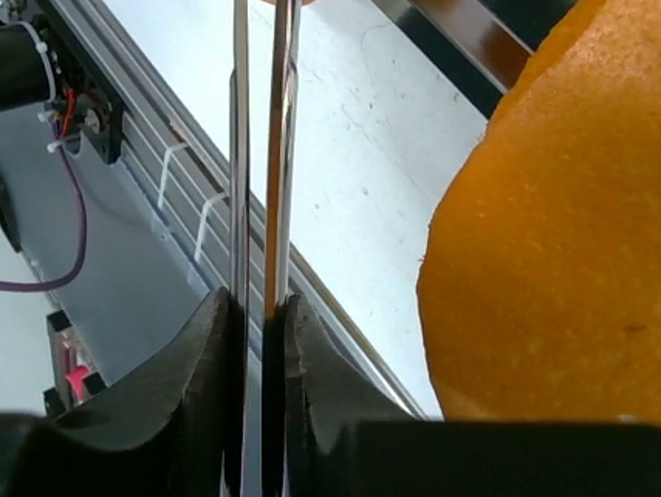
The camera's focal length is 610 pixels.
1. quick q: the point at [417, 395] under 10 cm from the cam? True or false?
false
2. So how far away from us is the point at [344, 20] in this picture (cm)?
23.3
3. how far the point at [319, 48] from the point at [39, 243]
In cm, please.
70.3
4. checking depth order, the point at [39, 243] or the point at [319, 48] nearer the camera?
point at [319, 48]
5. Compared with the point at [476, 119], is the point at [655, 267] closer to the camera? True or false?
true
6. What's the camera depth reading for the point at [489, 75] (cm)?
19.3
